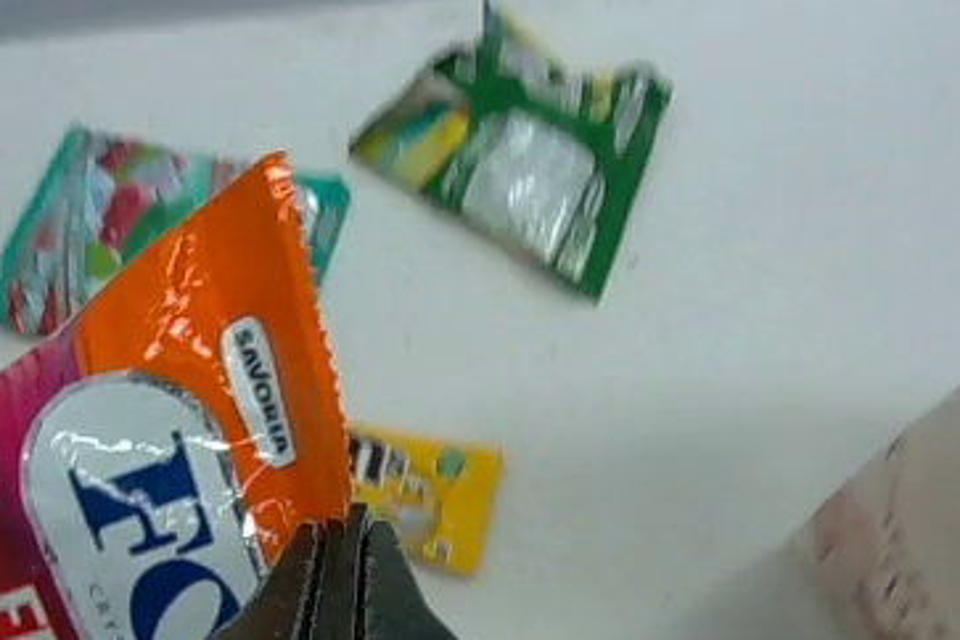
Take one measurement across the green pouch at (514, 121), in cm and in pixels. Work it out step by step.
True span ≈ 13.7 cm
Edges: (426, 69), (635, 193)
Span in pixels = √((635 − 426)² + (193 − 69)²) = 243 px
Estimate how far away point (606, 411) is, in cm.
51.4
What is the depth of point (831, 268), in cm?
54.6
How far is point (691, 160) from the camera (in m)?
0.579
